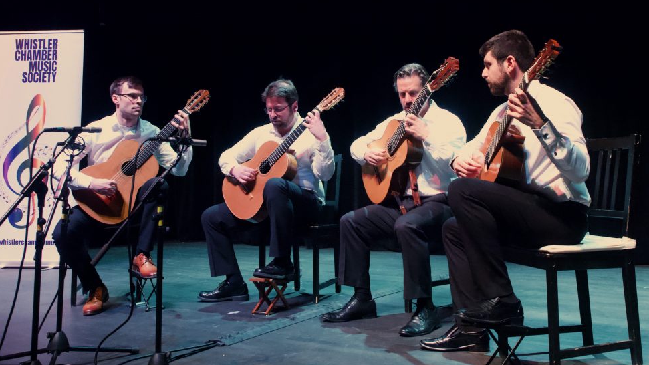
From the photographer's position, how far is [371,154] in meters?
2.94

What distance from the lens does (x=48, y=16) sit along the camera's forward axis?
5852 mm

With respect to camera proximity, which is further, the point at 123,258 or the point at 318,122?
the point at 123,258

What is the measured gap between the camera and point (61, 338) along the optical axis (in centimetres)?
210

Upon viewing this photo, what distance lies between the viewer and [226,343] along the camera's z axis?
2.37 meters

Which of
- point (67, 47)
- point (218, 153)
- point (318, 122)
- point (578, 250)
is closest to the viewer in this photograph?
point (578, 250)

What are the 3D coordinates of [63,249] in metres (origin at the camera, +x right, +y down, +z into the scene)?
(-1.16, 0.30, 2.53)

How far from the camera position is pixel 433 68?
5.13m

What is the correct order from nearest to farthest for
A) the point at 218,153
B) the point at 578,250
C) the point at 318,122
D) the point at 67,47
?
the point at 578,250 < the point at 318,122 < the point at 67,47 < the point at 218,153

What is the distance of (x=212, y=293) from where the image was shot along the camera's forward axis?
329cm

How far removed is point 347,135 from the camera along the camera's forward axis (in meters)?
5.68

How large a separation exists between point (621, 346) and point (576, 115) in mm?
853

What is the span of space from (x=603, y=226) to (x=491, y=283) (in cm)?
321

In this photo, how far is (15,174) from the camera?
448 cm

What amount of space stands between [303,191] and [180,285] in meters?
1.24

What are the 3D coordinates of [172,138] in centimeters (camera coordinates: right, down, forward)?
(-56, -16, 210)

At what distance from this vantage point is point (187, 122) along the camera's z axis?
2.96m

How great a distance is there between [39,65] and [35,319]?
3.35 m

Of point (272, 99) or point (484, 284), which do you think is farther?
point (272, 99)

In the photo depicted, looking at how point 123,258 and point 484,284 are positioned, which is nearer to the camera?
point 484,284

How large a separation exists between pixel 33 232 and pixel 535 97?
399 centimetres

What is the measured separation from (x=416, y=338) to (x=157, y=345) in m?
1.12

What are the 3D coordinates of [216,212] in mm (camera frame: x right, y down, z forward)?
(-638, 180, 3362)
